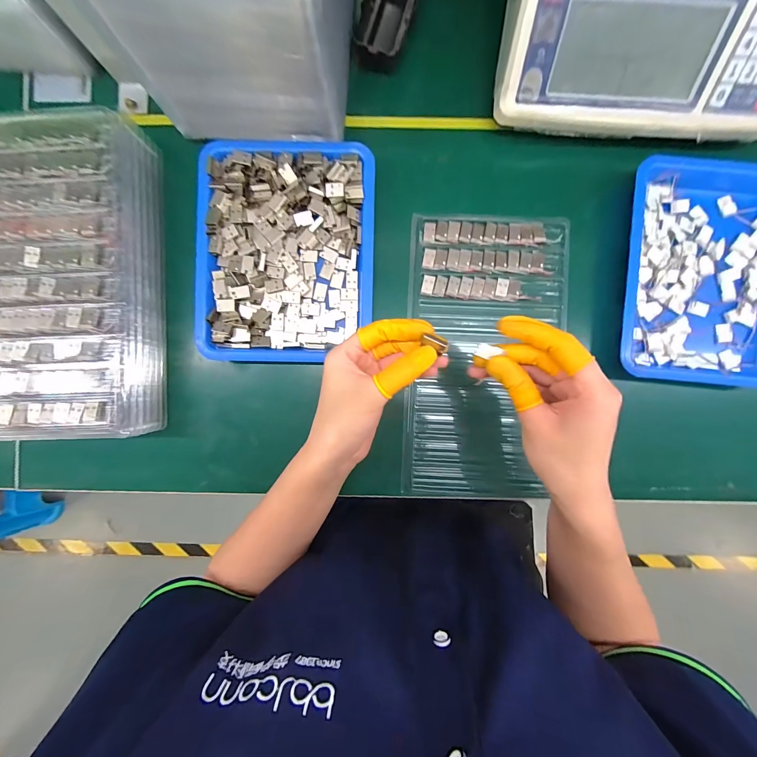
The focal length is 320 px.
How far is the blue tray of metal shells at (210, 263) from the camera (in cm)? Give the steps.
Opposite edges: (284, 141), (284, 363)
True span ≈ 22.6 cm
Apparent span = 363 − 141 = 222 px
Distance = focal length × true span / apparent span = 320 × 22.6 / 222 = 32.6 cm
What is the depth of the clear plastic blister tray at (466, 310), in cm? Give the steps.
Opposite edges: (491, 217), (482, 496)
True span ≈ 29.5 cm
Apparent span = √((491 − 482)² + (496 − 217)²) = 279 px
Distance = focal length × true span / apparent span = 320 × 29.5 / 279 = 33.8 cm
